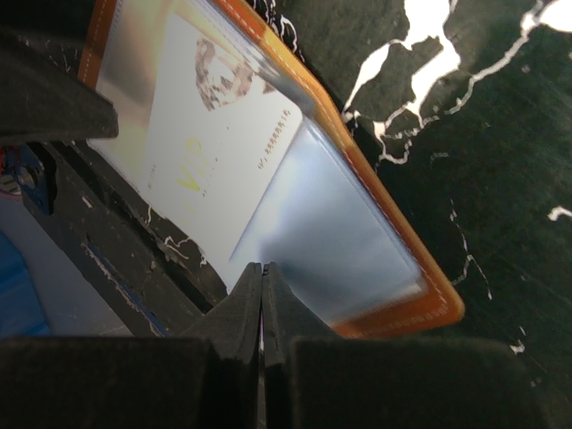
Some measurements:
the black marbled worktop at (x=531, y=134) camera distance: 9.2 centimetres
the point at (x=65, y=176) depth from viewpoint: 28.1 centimetres
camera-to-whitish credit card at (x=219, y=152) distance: 13.8 centimetres
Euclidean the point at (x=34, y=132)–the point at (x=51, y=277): 37.1 centimetres
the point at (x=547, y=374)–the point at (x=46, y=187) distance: 33.0 centimetres
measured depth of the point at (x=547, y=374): 11.7 centimetres
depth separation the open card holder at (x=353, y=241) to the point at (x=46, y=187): 17.5 centimetres
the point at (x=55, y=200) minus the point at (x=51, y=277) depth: -11.9 centimetres
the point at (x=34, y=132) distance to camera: 12.4 centimetres
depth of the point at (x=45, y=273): 44.0 centimetres
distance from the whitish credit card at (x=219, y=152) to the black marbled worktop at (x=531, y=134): 9.3 centimetres
